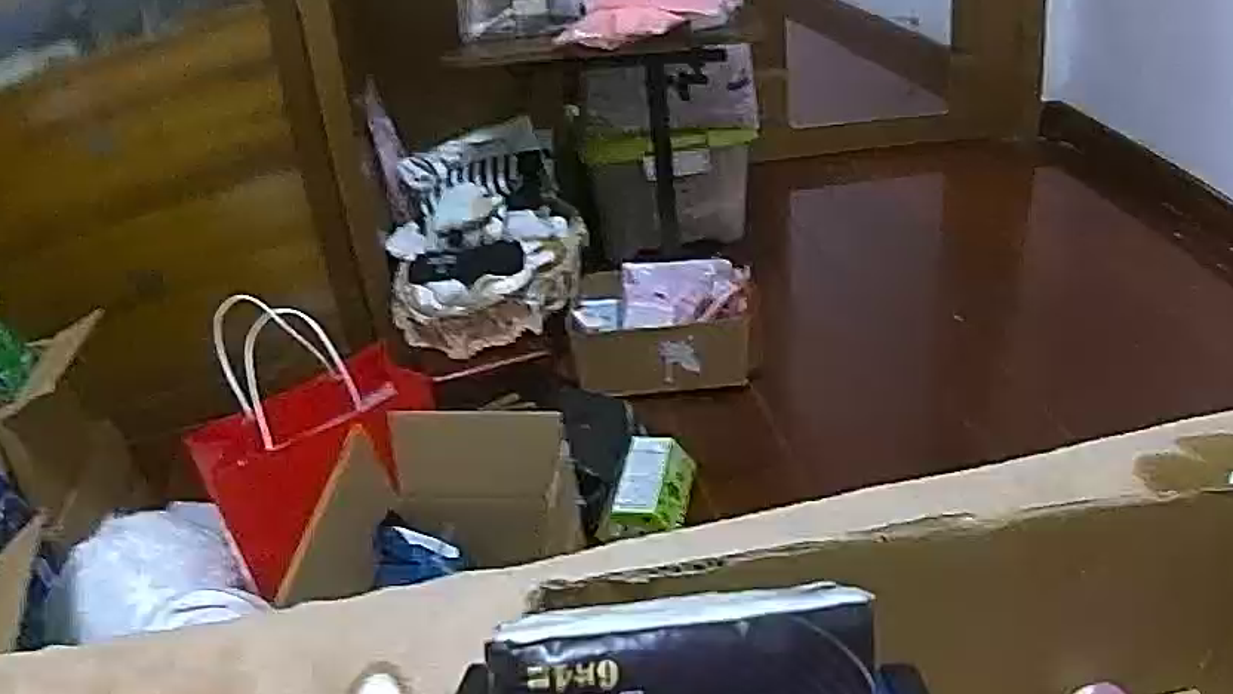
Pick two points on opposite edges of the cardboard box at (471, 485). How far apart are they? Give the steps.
True size ≈ 22.6 cm
Edges: (311, 517), (570, 467)
Size in the image = √((570 − 311)² + (517 − 467)²) = 264 px
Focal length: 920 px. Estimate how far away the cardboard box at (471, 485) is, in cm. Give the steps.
Distance = focal length × true size ÷ size in the image = 920 × 22.6 ÷ 264 = 78.8 cm
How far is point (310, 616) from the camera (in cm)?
39.5
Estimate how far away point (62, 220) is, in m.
1.091
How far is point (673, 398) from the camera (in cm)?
127.4
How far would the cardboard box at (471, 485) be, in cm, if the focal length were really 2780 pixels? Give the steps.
Distance = focal length × true size ÷ size in the image = 2780 × 22.6 ÷ 264 = 238.0 cm
